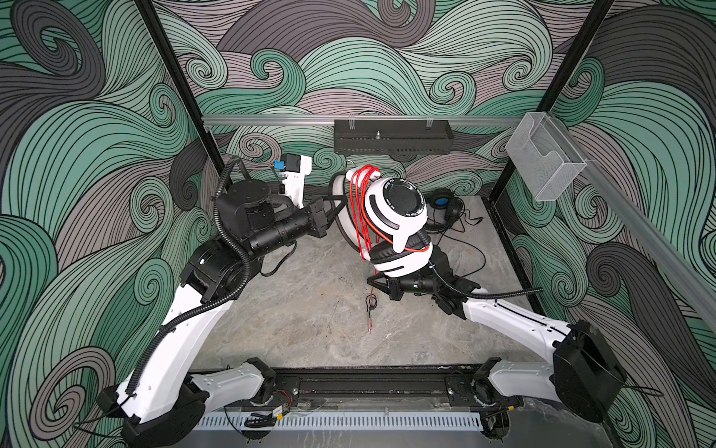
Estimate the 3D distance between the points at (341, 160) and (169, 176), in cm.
61.6
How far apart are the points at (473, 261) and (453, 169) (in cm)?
40.6
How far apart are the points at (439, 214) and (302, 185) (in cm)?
86.3
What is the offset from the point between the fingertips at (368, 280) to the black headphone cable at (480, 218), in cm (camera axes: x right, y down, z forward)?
51.0, -17.7, 40.9
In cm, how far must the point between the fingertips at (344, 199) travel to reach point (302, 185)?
10.4
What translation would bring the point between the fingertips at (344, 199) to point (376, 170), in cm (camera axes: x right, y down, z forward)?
5.3, -3.9, -9.8
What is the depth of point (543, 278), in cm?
96.9
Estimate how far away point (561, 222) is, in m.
0.892
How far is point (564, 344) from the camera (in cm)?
42.7
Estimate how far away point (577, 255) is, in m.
0.828
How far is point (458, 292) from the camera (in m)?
0.588
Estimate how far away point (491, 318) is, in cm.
53.5
